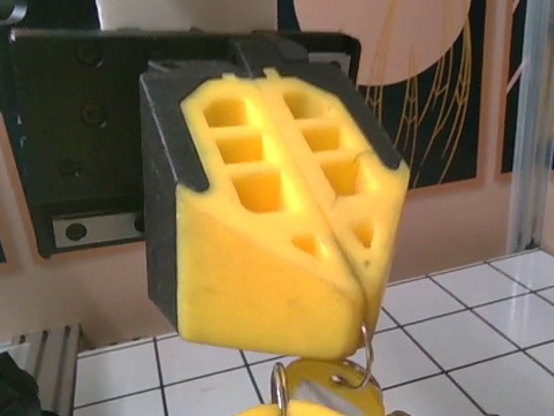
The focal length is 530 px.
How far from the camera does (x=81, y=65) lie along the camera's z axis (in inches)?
5.02

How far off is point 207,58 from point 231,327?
7.5cm

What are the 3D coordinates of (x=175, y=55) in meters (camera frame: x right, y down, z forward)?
(-0.026, -0.039, 0.138)

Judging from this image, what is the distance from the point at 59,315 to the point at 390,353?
45.1 centimetres

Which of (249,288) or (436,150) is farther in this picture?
(436,150)

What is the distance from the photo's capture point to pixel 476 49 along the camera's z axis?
0.786 m

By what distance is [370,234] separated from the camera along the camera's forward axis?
101 millimetres

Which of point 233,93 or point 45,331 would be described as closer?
point 233,93

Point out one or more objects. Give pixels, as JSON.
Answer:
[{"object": "brass key", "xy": [335, 392]}]

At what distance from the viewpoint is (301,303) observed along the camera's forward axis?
0.305 ft

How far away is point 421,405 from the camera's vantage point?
53.0cm

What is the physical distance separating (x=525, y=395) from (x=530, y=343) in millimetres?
94

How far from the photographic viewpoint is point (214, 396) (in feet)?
1.867

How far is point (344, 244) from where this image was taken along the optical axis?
96 millimetres

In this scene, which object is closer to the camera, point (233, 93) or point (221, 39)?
point (233, 93)

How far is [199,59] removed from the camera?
14.0cm

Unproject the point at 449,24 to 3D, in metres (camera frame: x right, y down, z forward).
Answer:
(0.244, -0.258, 0.764)

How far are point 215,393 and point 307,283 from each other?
524mm
